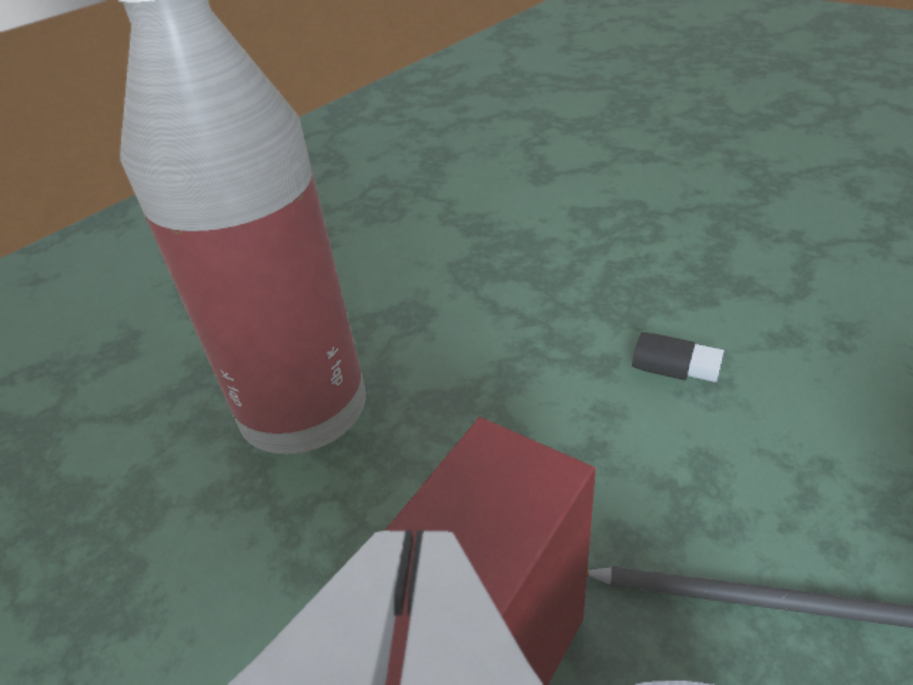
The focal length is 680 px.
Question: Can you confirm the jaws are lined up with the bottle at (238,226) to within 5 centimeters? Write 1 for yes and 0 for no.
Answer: 0

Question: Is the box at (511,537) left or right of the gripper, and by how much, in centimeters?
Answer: right by 2.3 centimeters

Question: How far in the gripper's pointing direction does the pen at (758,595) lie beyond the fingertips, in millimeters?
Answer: approx. 89 millimeters

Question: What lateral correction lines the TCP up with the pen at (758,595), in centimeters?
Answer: right by 11.8 centimeters

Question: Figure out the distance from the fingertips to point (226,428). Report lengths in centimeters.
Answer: approx. 22.1 centimeters

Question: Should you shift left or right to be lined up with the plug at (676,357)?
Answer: right

